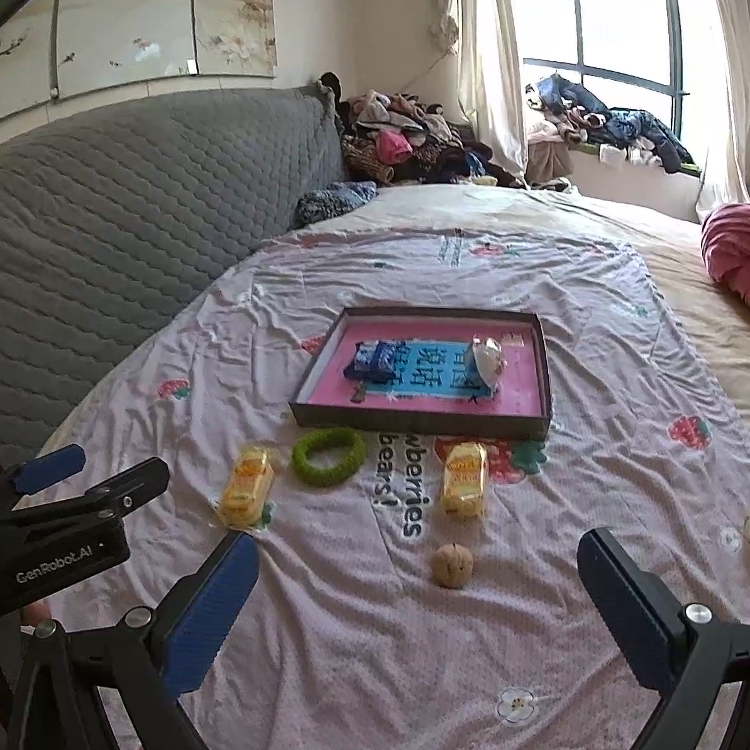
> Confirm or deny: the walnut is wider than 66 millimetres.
no
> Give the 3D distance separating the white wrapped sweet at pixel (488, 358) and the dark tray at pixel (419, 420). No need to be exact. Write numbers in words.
one hundred fourteen millimetres
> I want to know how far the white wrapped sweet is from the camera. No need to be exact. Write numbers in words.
four hundred fifty-two millimetres
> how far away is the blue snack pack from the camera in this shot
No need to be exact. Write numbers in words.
five hundred millimetres
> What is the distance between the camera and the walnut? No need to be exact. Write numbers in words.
two hundred eighty-six millimetres
